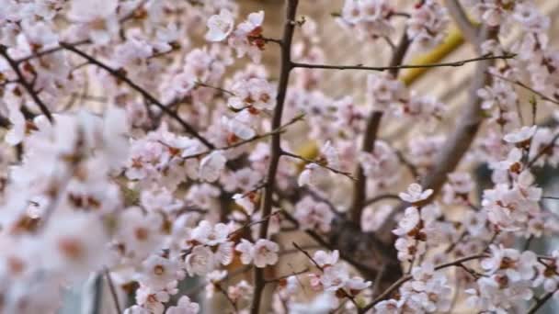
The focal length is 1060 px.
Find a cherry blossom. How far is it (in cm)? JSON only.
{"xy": [258, 252], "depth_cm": 72.0}
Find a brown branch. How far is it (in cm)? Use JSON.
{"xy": [404, 65], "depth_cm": 72.7}
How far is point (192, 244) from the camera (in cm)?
70.1
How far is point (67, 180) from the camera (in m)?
0.490
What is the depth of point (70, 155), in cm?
49.2
